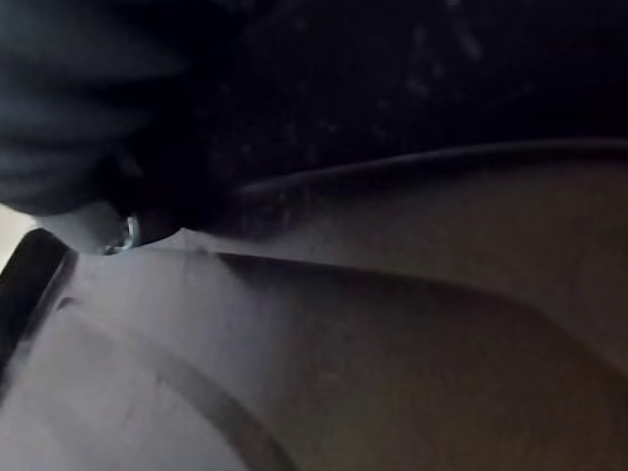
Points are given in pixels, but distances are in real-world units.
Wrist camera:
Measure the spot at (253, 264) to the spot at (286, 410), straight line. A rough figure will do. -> 3 cm.
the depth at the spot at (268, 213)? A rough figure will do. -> 9 cm.
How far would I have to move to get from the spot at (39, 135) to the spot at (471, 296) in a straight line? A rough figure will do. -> 8 cm.
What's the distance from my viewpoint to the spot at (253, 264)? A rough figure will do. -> 10 cm.
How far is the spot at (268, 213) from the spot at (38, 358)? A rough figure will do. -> 13 cm.
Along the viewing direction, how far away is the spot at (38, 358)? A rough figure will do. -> 15 cm.
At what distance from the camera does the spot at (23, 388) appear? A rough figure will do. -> 15 cm.
